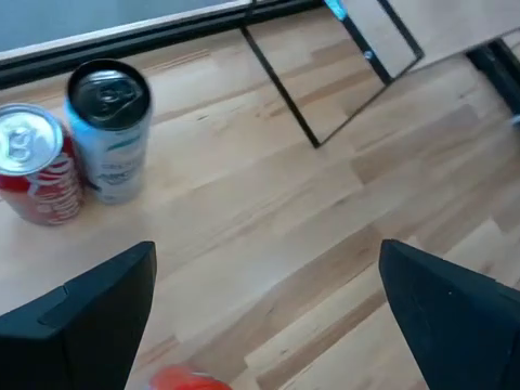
Prompt: If the photo were cut vertically halfway between the tall can at (108, 91) and the canned beverage at (22, 146), would the tall can at (108, 91) be on the right or left piece?
Response: Right

Prompt: Seen from the camera, would moving leftward make the gripper's sideways miss of the canned beverage at (22, 146) worse?
Response: No

Prompt: Which side of the tall can at (108, 91) would you tap to send it toward the middle of the picture, right or left?
Response: Left

